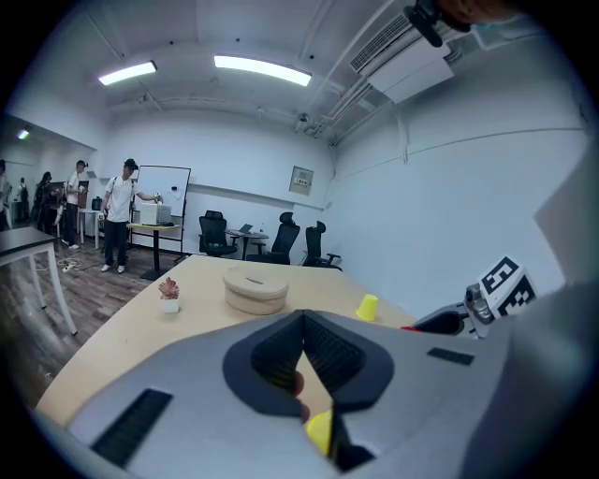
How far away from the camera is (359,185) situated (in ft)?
6.898

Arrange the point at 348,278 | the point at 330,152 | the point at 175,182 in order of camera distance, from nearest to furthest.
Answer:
the point at 348,278 → the point at 175,182 → the point at 330,152

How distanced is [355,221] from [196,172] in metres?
2.988

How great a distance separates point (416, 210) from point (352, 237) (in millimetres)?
1063

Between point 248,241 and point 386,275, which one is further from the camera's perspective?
point 248,241

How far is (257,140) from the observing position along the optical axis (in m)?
2.378

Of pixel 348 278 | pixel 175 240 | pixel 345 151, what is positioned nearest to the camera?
pixel 348 278

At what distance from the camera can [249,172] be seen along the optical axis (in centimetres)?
246.0

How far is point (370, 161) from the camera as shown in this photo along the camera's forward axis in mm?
1894

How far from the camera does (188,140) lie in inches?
77.23

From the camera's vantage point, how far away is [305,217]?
9.795ft

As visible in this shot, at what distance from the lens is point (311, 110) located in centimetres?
204.3

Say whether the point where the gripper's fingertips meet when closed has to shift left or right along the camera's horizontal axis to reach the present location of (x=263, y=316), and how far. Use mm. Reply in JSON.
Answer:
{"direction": "left", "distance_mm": 112}

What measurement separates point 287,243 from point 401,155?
190.2 centimetres

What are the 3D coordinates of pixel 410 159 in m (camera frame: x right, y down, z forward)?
(1.295, -0.957, 1.265)

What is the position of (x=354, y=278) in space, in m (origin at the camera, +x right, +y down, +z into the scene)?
(0.821, 0.562, 2.008)

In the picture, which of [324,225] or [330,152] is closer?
[324,225]

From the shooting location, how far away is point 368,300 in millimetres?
445

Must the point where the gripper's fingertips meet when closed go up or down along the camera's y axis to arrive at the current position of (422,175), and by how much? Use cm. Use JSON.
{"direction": "up", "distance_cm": 75.4}

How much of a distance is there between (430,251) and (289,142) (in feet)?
9.799

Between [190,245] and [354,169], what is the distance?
3.406 meters

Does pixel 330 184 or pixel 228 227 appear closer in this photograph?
pixel 228 227

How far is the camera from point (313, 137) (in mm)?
2677

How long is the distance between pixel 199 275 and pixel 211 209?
2.437 meters

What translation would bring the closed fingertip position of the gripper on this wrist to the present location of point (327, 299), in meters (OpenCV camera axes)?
(0.105, 0.188, 0.439)

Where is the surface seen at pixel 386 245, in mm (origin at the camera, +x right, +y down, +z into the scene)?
(1054, 55, 1566)

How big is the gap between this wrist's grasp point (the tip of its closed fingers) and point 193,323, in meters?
0.345
